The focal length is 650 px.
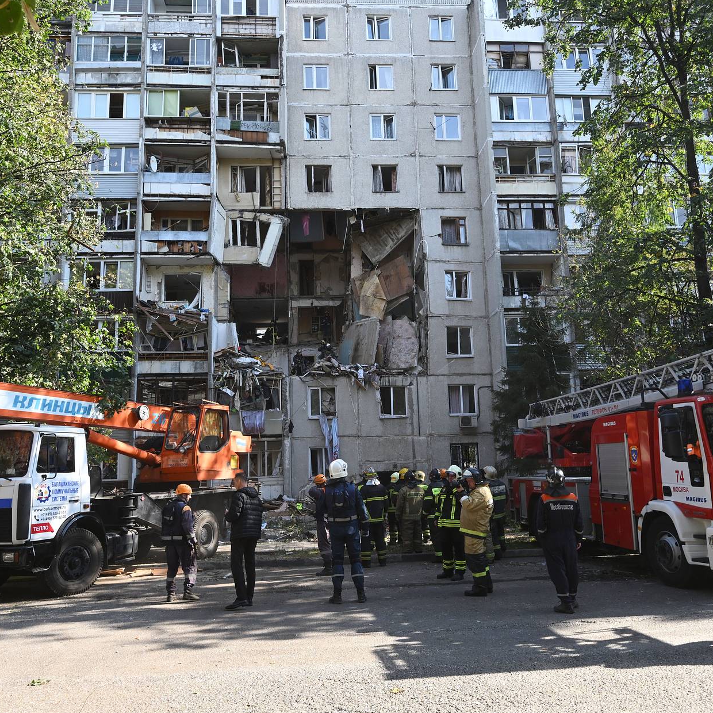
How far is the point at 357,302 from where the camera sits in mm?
31146

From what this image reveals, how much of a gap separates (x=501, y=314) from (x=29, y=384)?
66.5 ft

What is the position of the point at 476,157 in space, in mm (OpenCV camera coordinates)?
(5846, -9641, 31458)

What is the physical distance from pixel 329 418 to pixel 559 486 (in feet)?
65.8

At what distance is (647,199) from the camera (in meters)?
17.7

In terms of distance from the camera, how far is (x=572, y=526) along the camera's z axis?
836cm

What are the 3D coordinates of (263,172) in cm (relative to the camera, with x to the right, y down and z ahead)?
(-447, -881, 3095)

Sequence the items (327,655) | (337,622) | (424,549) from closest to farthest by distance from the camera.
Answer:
(327,655) → (337,622) → (424,549)

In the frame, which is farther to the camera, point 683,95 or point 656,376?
point 683,95

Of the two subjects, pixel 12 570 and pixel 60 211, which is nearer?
pixel 12 570

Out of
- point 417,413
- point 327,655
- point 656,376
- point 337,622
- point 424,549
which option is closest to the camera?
point 327,655

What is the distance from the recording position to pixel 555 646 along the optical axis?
646 cm

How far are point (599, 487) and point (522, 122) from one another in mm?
23160

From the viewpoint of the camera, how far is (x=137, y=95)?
97.7ft

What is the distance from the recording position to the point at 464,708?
15.7 feet

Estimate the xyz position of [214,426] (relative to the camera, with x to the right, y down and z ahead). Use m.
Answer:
(-3.20, 1.58, 14.57)

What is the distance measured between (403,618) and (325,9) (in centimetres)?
3220

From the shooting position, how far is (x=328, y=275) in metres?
33.9

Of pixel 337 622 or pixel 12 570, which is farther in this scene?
pixel 12 570

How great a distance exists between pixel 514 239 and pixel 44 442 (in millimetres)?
23562

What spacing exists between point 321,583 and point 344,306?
22.7 meters

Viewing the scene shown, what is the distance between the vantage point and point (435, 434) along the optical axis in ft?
93.4

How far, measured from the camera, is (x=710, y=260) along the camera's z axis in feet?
52.1
